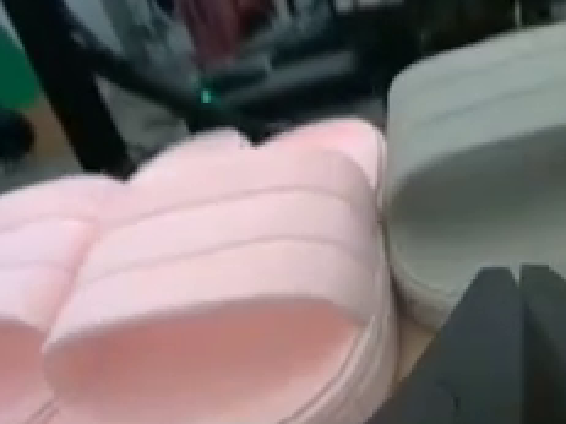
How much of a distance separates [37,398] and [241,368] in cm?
7.7

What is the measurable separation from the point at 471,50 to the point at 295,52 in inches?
36.92

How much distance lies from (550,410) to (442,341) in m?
0.014

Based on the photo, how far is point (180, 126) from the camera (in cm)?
80.8

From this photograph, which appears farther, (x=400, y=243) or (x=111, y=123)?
(x=111, y=123)

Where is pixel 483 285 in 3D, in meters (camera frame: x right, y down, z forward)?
(0.025, 0.009, 0.096)

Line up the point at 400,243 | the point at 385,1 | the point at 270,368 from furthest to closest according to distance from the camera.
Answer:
1. the point at 385,1
2. the point at 400,243
3. the point at 270,368

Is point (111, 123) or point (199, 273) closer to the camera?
point (199, 273)

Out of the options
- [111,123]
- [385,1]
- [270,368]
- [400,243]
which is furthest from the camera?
[111,123]

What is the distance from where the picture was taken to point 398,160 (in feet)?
0.893

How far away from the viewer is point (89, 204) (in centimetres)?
30.9

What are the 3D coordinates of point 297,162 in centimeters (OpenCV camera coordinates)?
(0.6, -1.6, 26.6)

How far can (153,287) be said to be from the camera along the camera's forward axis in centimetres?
24.0

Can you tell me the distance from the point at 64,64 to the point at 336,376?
0.603 metres

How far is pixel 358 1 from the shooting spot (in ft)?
1.863

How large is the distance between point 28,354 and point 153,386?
0.058 m

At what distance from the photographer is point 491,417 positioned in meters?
0.064

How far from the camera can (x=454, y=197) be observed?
10.12 inches

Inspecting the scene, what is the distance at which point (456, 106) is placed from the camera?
0.275 meters

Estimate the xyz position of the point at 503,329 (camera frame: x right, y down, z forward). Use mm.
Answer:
(23, 12, 82)

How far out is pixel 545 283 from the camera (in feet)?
0.315

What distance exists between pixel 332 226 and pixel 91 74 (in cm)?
56.2
